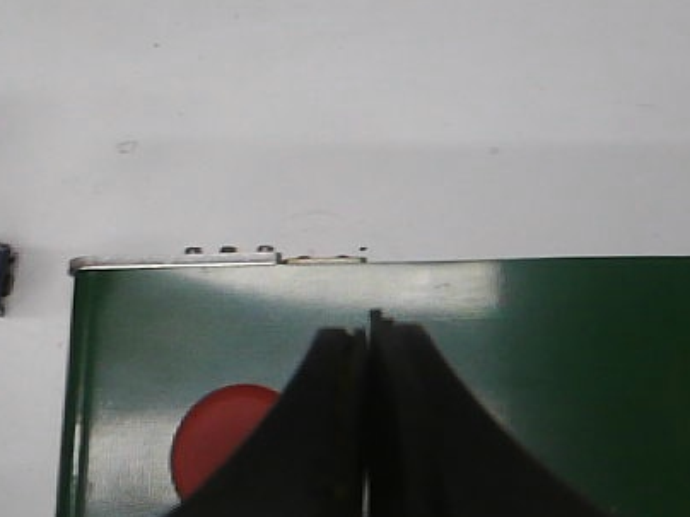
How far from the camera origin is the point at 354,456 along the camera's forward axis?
0.089 meters

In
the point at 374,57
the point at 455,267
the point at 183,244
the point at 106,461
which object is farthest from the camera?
the point at 374,57

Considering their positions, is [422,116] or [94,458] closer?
[94,458]

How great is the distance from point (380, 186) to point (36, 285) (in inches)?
6.43

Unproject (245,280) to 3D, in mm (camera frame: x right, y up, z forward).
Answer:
(-38, -8, 320)

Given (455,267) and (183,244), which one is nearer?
(455,267)

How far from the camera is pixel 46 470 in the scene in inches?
14.46

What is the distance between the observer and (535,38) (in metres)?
0.426

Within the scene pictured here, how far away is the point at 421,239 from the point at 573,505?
1.067 ft

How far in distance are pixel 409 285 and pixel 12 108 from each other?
0.216m

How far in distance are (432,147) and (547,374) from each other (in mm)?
137

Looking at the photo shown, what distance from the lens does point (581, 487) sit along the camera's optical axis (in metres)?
0.311

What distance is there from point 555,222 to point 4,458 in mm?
268

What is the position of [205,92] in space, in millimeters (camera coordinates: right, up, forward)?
(-69, 81, 409)

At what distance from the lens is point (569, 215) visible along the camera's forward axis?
0.404 meters

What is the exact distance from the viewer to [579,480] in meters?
0.311

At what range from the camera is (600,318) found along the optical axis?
32.4cm

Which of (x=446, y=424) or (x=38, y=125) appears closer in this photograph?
(x=446, y=424)

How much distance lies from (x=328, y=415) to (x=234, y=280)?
23.0 centimetres

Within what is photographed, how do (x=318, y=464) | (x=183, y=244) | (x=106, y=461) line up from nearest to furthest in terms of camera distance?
(x=318, y=464), (x=106, y=461), (x=183, y=244)

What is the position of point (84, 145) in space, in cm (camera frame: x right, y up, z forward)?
(-12.4, 5.4, 40.0)

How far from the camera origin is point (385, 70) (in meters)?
0.417

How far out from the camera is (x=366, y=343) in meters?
0.119
